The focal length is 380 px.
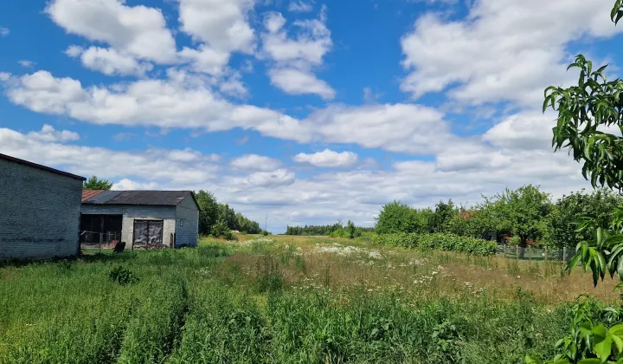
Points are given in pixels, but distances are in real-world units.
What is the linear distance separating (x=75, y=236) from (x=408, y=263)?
2094 centimetres

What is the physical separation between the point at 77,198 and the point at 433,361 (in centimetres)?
2587

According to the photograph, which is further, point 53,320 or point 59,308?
point 59,308

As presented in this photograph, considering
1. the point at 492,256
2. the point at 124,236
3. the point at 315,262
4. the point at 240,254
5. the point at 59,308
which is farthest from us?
the point at 124,236

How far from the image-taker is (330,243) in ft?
119

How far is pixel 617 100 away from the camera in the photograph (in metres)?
2.86

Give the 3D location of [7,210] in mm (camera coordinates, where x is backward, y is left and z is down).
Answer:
(-19703, 15764, 1458)

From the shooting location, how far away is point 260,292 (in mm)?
11609

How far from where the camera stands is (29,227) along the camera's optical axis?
68.9 feet

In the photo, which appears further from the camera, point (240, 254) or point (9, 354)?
point (240, 254)

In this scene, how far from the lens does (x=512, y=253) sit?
30.7 meters

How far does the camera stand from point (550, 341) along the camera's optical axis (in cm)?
551

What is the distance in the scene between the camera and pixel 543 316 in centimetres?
669

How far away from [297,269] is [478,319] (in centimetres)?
911

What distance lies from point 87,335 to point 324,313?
3888mm

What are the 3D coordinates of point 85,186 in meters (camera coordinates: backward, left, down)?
(-64.25, 38.24, 0.80)

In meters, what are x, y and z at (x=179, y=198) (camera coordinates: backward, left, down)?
(-36.06, 12.52, 1.60)

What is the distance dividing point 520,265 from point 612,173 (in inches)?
689

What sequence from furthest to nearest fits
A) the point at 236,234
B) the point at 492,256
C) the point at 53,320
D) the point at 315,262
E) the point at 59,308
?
the point at 236,234, the point at 492,256, the point at 315,262, the point at 59,308, the point at 53,320

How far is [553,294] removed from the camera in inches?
443

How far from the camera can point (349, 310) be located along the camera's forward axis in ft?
23.9

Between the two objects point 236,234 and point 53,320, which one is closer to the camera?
point 53,320

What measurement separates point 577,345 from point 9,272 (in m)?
19.7
